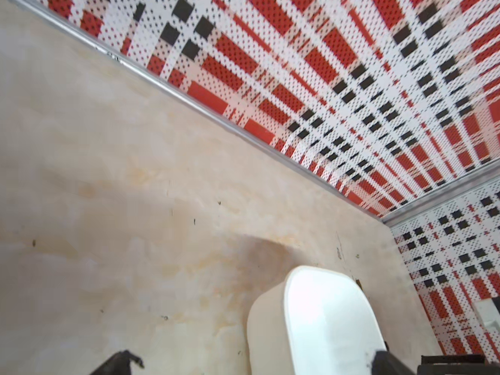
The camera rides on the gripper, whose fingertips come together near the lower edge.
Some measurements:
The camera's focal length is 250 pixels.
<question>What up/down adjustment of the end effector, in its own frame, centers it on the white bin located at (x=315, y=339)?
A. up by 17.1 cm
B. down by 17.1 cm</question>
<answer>B</answer>
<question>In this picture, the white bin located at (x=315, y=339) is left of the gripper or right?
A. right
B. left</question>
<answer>A</answer>
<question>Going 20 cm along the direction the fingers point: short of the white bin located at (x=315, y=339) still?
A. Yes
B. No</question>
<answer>B</answer>
